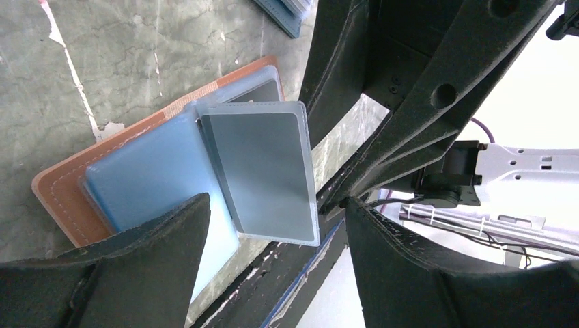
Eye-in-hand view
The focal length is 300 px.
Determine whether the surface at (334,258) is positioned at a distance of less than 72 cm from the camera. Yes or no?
Yes.
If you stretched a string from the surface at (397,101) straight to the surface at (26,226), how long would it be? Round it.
Close to 18 cm.
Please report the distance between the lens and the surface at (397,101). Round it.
I'd say 17 cm.
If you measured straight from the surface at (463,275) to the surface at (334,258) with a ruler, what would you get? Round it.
Somewhere around 35 cm.
